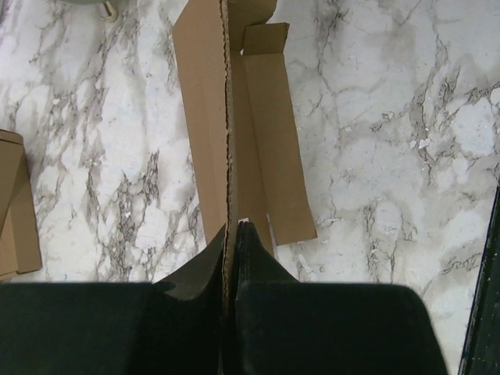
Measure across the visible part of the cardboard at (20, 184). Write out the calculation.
Real span ≈ 19.3 cm
Edges: (20, 136), (20, 273)
Span in pixels = 273 - 136 = 137 px
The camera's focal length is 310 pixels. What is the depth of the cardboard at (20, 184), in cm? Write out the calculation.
Distance = focal length × real span / span in pixels = 310 × 19.3 / 137 = 43.7 cm
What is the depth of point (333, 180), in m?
0.337
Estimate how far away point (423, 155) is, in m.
0.317
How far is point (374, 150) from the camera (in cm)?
32.9
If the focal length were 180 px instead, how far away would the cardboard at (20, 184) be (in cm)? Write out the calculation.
Distance = focal length × real span / span in pixels = 180 × 19.3 / 137 = 25.4 cm
